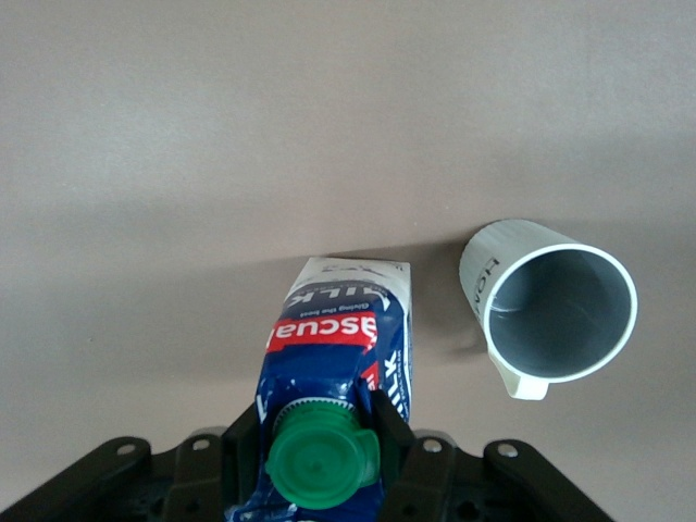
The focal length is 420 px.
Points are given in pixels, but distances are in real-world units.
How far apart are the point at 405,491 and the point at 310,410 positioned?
1.83 inches

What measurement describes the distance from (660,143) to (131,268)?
0.411 meters

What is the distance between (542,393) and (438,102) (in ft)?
0.671

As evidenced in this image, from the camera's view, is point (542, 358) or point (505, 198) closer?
point (542, 358)

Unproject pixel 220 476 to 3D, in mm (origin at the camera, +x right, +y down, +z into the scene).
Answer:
(-30, 49, 97)

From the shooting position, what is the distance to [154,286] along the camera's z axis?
348mm

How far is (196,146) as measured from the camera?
315mm

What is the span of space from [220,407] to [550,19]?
396 mm

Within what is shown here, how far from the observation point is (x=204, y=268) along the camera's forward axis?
341 millimetres

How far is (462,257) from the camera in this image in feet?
1.046

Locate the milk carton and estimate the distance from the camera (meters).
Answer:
(337, 348), 0.144 meters

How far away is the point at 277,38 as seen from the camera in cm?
29.1

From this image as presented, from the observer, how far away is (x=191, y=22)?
0.956 feet

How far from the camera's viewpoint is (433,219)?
0.318 metres

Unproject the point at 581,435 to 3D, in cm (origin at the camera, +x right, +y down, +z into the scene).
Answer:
(19.8, 14.6, 35.9)

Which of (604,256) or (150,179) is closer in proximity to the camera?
(604,256)

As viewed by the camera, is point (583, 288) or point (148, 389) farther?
point (148, 389)

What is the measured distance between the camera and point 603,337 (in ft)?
0.799
